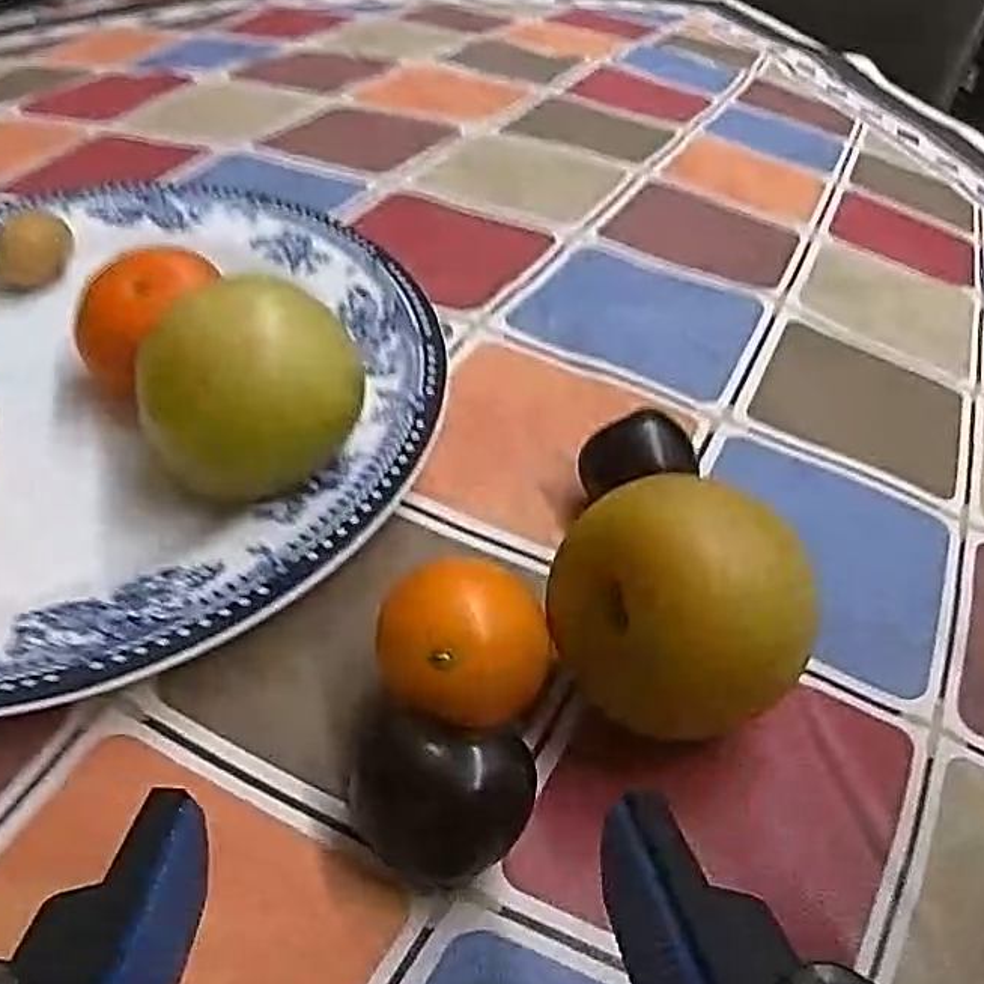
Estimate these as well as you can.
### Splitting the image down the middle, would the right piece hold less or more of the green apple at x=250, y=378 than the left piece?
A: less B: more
A: less

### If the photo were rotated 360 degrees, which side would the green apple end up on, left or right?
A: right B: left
B: left

